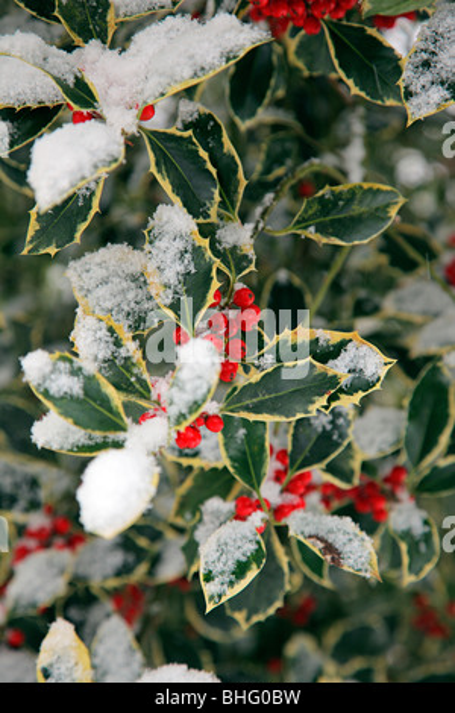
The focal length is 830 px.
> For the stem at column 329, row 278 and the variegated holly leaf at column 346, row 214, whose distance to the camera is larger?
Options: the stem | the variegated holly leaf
the stem
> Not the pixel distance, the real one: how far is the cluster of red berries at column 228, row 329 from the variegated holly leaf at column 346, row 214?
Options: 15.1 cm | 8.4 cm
8.4 cm
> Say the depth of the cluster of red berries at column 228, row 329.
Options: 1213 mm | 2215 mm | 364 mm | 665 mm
364 mm
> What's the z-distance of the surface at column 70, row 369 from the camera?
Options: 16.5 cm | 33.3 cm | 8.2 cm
33.3 cm
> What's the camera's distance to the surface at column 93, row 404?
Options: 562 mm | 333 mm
333 mm
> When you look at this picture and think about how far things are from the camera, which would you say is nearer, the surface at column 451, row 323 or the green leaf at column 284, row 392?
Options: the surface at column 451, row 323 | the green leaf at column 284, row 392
the green leaf at column 284, row 392
